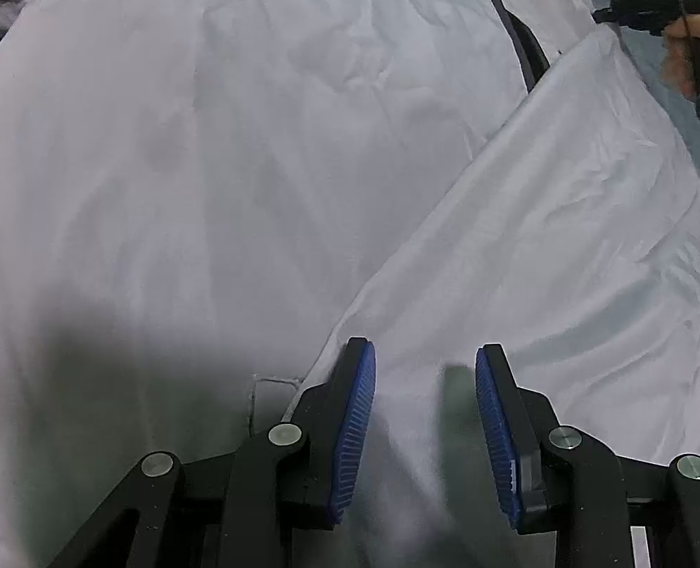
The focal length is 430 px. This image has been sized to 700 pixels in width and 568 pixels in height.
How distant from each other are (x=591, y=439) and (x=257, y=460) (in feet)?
0.208

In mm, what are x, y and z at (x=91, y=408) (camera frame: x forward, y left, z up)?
(86, 62, -30)

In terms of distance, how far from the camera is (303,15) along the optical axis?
14.8 centimetres

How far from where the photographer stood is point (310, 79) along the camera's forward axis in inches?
5.43

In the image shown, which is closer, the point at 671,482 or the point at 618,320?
the point at 671,482

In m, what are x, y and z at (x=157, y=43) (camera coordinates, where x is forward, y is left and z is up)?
(0.117, 0.067, 0.075)

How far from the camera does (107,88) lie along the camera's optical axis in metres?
0.105

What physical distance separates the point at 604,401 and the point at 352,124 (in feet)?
0.457

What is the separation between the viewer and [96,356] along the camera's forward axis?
8.9 cm

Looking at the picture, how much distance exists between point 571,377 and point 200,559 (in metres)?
0.133

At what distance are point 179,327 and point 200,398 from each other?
1.8 centimetres

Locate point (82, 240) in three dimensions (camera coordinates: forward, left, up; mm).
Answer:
(93, 67, 9)

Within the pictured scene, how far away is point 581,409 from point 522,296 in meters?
0.048

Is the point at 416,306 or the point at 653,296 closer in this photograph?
the point at 416,306

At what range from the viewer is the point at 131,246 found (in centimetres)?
10.0

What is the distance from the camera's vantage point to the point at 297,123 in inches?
5.15

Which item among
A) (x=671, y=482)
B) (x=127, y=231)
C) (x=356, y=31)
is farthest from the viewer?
(x=356, y=31)

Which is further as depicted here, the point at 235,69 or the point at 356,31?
the point at 356,31

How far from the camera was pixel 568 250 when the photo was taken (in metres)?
0.166

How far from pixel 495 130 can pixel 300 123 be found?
3.64 inches

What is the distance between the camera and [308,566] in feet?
0.306

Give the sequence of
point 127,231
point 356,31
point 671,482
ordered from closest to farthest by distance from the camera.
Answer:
point 671,482
point 127,231
point 356,31

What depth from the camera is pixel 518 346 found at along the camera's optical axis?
13.9cm
